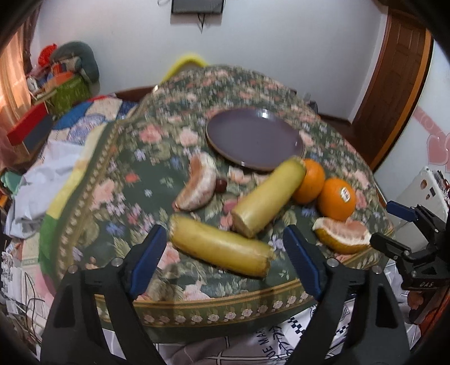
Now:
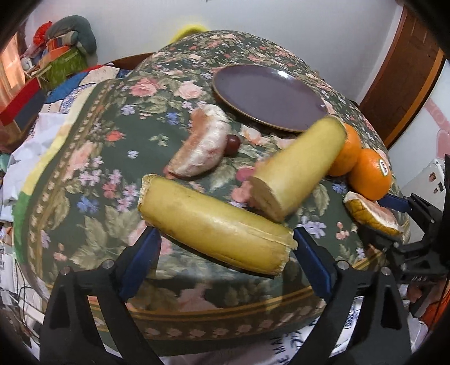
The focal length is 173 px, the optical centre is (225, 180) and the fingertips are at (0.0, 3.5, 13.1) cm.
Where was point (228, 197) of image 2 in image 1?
[218, 224]
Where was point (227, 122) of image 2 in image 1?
[217, 168]
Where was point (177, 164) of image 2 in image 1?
[182, 201]
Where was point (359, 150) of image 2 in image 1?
[323, 180]
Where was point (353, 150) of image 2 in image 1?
[317, 182]
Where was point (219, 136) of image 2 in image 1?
[210, 183]
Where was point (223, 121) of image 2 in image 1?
[213, 169]
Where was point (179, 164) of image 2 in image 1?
[183, 201]
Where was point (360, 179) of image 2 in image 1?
[326, 204]
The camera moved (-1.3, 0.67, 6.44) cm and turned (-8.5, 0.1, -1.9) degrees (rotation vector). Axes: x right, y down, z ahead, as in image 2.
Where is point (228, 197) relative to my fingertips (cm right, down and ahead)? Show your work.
Same point in image 1: (218, 224)
Lens distortion: too large to triangulate
Depth by eye ≈ 14.0 cm
Right of the camera = (x - centre x) × depth / focal length = (228 - 225) × 14.0 / 173 = 0.2 cm
Down from the camera = (y - centre y) × depth / focal length = (197 - 180) × 14.0 / 173 = 1.4 cm
From the fingertips = (right, down, depth) - fingertips = (0.2, 1.4, 14.0) - (0.0, 3.5, 13.1) = (0.2, -2.1, 0.9) cm
If I closed now, would that point be between the fingertips? maybe
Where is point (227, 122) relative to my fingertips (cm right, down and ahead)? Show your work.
Same point in image 1: (217, 168)
Lens distortion: too large to triangulate
Depth by eye ≈ 15.4 cm
Right of the camera ≈ 0.2 cm
Down from the camera ≈ -5.4 cm
From the fingertips = (right, down, depth) - fingertips = (0.2, -5.4, 15.4) - (0.0, 3.5, 13.1) = (0.2, -8.9, 2.3) cm
If I closed now, would that point be between the fingertips? no
